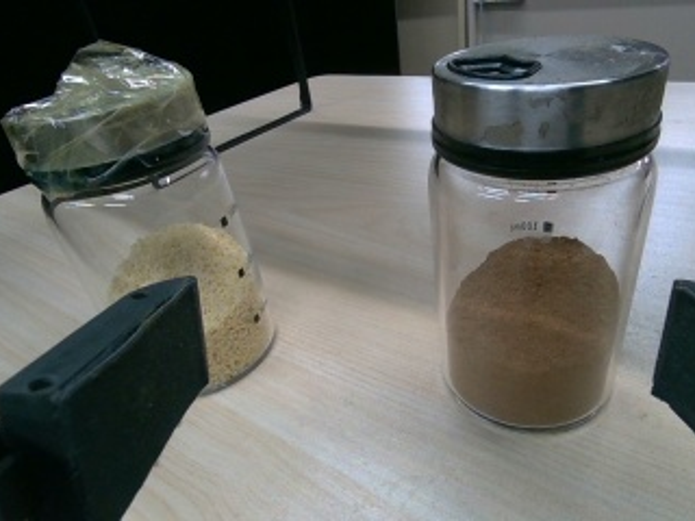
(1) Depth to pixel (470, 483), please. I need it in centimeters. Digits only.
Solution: 13.7
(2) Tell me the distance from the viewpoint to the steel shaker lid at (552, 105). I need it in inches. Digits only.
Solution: 3.7
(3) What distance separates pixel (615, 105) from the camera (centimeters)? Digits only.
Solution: 9.2
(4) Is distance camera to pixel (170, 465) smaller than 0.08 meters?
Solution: nope
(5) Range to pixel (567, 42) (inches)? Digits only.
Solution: 4.6
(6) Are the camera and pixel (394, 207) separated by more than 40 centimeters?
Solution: nope
